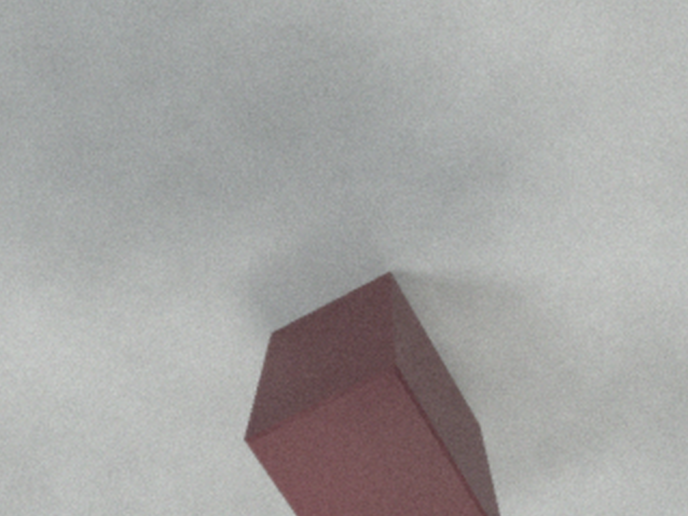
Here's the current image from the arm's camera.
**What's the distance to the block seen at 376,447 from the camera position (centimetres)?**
About 24.3 cm

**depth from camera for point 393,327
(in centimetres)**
About 25.8 cm

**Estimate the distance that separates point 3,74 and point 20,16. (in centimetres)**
About 1.9 cm

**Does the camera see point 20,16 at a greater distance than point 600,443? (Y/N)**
N

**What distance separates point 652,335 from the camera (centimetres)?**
About 30.8 cm

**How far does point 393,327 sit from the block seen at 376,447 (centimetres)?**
About 3.5 cm

